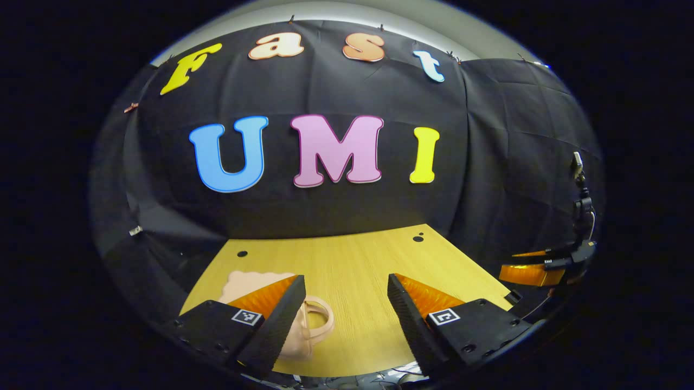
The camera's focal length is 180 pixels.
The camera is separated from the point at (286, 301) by 91 mm.
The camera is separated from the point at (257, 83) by 435 mm.
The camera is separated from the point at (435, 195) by 849 mm.
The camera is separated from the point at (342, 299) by 463 mm.
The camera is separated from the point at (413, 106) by 645 mm.
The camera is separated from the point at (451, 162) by 808 mm.
